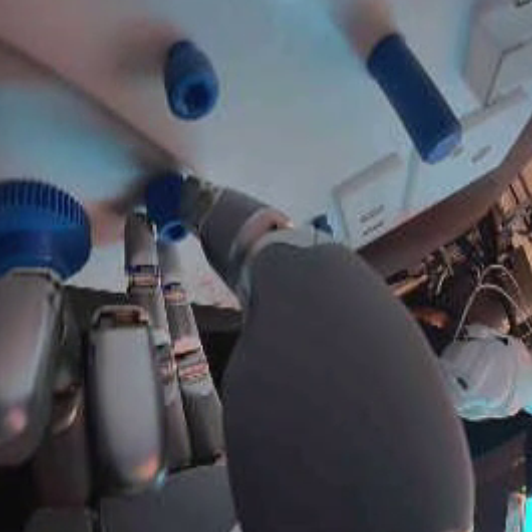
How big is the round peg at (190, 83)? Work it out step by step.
Actual size ≈ 1.8 cm
Endpoints: (190, 41), (190, 119)
Size in pixels = 119 − 41 = 78 px
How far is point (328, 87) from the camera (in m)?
0.087
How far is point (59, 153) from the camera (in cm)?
8.1
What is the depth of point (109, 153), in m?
0.091
